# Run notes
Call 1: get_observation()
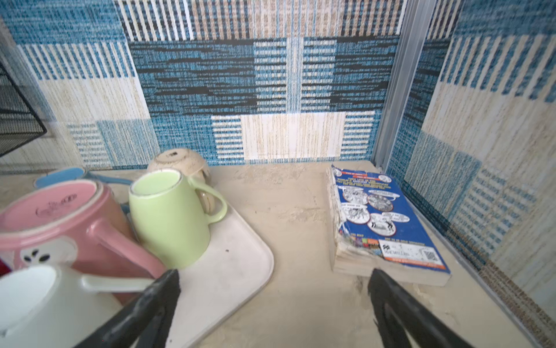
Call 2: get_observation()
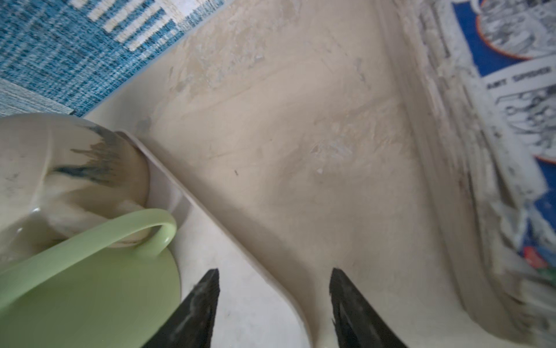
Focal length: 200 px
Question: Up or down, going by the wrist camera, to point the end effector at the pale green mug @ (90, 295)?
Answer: Down.

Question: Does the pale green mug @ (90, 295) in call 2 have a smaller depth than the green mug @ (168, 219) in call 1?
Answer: Yes.

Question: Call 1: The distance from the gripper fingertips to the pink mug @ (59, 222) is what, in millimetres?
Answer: 192 mm.

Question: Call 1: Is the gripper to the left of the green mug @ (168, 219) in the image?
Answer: No.

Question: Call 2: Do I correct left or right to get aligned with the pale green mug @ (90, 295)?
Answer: Left.

